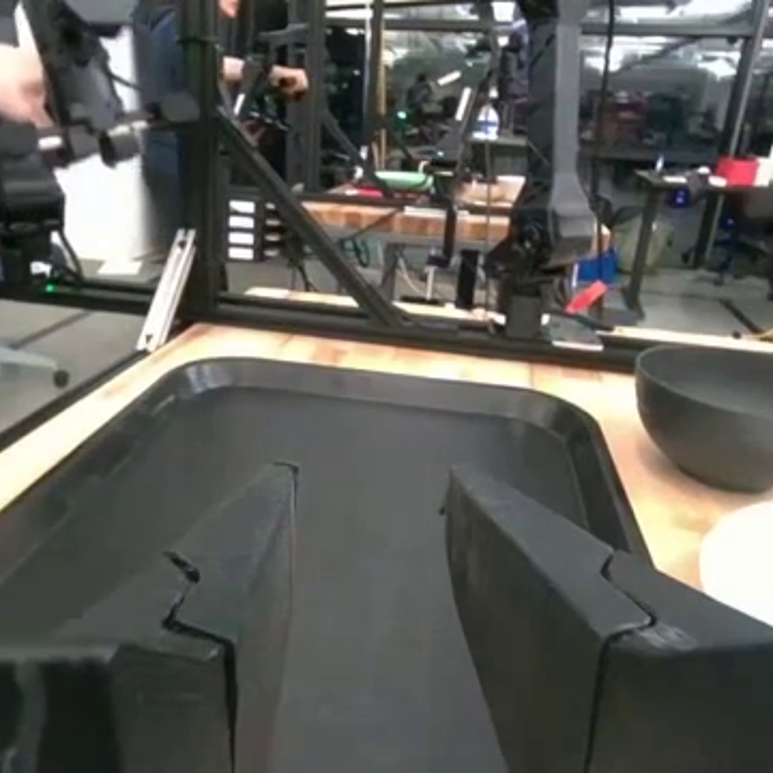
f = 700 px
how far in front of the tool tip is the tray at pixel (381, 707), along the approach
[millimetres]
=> The tray at pixel (381, 707): 146 mm.
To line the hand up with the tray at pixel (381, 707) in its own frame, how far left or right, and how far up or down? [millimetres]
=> It's 16 mm to the right and 190 mm down.
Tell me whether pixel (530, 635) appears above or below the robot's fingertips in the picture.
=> Pixel (530, 635) appears below the robot's fingertips in the picture.
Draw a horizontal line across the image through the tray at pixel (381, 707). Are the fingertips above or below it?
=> The fingertips appear above the tray at pixel (381, 707) in the image.
